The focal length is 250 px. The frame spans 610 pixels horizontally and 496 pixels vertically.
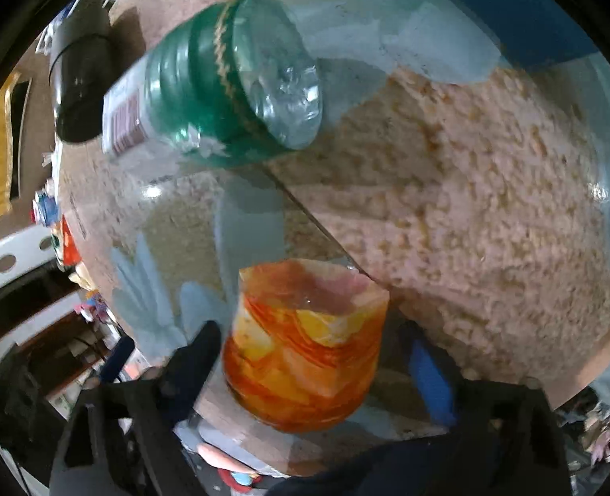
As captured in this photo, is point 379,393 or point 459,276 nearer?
point 459,276

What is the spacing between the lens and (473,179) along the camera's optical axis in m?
0.080

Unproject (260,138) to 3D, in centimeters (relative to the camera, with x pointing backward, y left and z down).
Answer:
(-5.9, 1.2, -2.9)

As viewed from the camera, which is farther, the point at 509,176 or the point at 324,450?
the point at 324,450

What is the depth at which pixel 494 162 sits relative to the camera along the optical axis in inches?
2.91

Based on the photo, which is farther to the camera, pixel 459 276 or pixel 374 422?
pixel 374 422

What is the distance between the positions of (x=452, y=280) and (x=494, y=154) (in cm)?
6.0

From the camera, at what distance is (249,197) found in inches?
4.77

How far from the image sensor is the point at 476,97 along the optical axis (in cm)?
6.7

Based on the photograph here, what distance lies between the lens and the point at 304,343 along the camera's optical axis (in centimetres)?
6.9

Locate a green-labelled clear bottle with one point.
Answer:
[228,85]

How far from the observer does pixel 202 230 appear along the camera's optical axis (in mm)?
140

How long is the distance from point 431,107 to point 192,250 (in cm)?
15.6

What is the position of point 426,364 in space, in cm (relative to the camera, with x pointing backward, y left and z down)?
(-8.0, -4.8, 4.6)

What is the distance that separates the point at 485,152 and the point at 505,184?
0.016m

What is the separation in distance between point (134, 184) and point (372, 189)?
6.88 inches

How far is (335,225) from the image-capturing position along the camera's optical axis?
0.110 metres

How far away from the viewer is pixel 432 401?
0.070 meters
